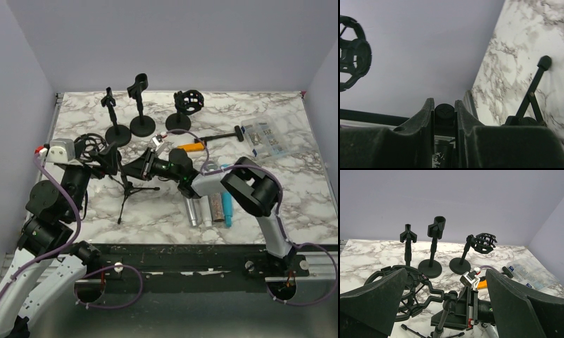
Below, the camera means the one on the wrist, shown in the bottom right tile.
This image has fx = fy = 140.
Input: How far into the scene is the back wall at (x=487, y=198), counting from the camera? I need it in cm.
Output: 70
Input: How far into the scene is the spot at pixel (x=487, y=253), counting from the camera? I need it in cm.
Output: 54
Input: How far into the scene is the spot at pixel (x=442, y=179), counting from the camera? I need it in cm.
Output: 59
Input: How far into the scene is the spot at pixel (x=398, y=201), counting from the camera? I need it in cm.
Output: 61
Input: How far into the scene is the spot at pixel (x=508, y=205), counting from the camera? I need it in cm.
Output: 75
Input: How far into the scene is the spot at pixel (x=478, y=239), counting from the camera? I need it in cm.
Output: 54
